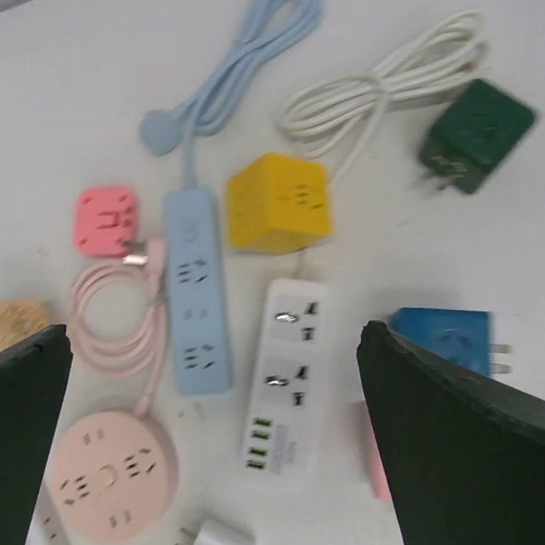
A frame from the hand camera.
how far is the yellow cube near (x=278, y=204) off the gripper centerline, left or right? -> 42 millimeters to the right
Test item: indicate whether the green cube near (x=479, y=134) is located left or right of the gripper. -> right
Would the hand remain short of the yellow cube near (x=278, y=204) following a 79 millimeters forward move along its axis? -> yes
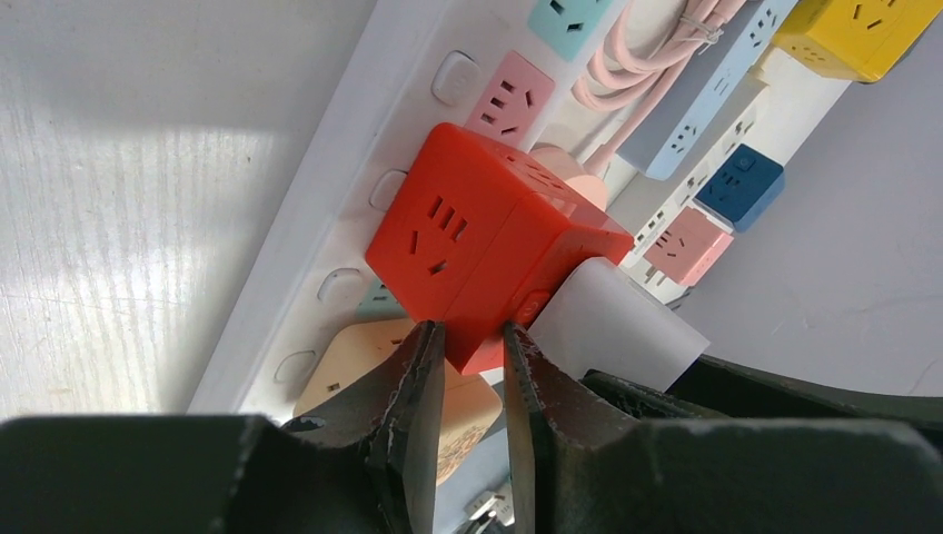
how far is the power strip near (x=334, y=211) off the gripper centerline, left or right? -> 44 millimeters to the left
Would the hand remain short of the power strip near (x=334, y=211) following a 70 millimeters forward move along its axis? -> no
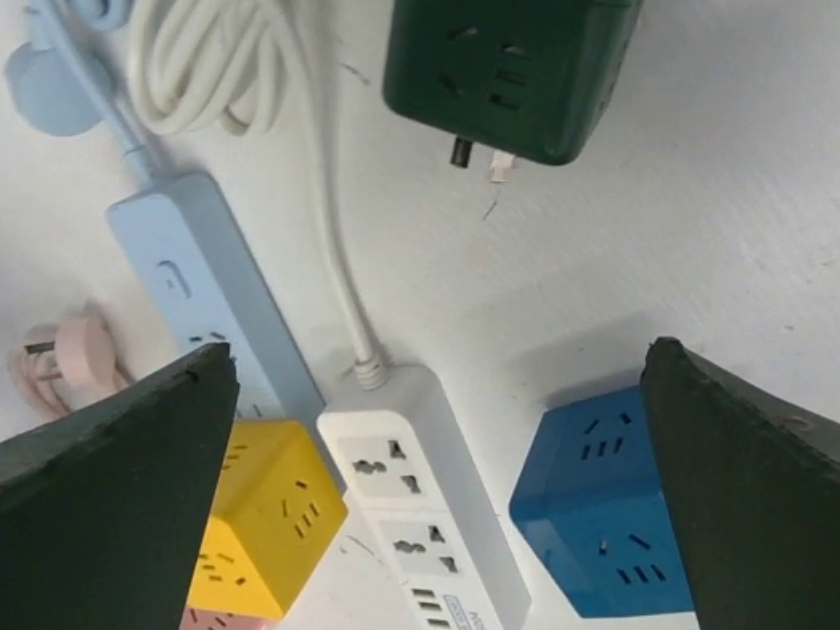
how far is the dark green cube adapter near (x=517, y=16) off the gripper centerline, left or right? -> 20 millimeters to the right
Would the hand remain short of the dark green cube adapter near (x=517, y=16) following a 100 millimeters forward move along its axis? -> no
